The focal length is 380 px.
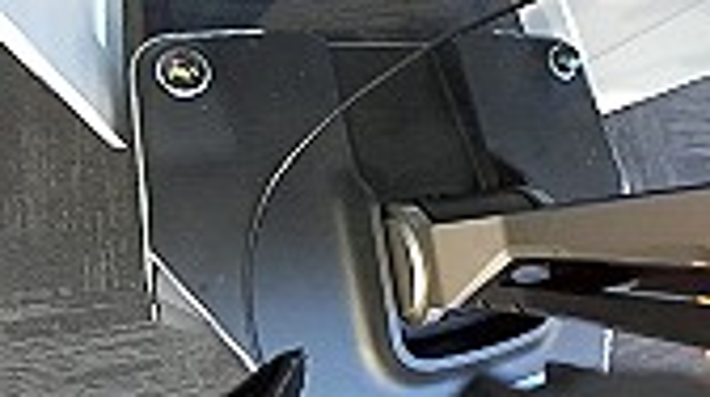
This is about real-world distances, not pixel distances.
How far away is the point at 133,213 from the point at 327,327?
1.393ft

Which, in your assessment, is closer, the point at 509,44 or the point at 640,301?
the point at 640,301

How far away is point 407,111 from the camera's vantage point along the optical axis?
52.5 cm

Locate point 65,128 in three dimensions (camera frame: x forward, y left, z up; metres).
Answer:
(0.608, 0.459, 0.129)

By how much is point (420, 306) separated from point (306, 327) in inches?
4.67

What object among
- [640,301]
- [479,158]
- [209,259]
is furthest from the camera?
[479,158]

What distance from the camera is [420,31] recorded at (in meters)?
0.831

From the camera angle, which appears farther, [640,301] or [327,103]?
[327,103]

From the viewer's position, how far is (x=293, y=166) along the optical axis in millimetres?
424

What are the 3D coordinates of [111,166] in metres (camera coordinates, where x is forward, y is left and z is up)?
(0.623, 0.392, 0.069)

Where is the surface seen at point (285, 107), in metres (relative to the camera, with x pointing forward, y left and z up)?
(0.438, 0.075, 0.117)

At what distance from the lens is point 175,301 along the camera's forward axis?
1.239 feet

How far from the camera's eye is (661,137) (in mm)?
1034

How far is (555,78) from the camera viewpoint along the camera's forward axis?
1.882 ft

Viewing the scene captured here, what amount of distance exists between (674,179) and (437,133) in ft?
3.001

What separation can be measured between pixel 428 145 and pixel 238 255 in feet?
0.947

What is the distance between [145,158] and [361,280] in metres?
0.253

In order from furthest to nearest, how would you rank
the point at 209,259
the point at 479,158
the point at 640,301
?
the point at 479,158, the point at 209,259, the point at 640,301

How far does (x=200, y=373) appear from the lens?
0.632 meters

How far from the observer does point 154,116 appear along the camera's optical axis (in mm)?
392

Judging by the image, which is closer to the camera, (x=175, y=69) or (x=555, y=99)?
(x=175, y=69)

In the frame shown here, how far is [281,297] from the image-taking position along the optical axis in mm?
386

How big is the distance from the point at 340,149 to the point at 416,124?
0.137 m
